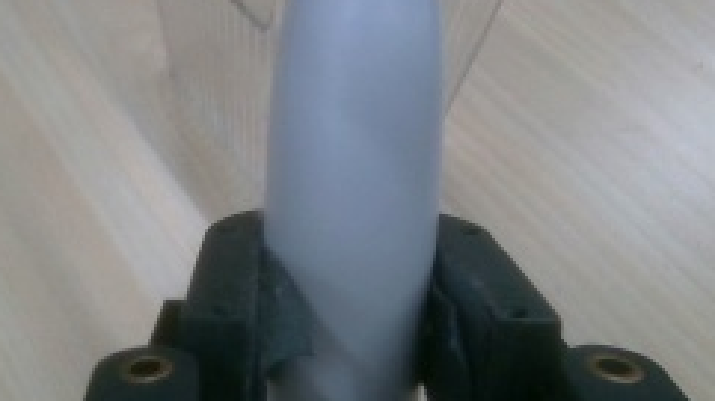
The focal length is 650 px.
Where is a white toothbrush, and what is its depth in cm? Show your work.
Pixel: (351, 161)
Edges: (264, 216), (436, 223)
Span in pixels = √((436 - 264)² + (223 - 216)²) = 172 px
True span ≈ 2.4 cm
Distance from the camera = focal length × true span / span in pixels = 650 × 2.4 / 172 = 9.1 cm
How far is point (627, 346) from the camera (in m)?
0.237
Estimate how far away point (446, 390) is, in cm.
8.5
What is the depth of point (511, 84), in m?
0.304
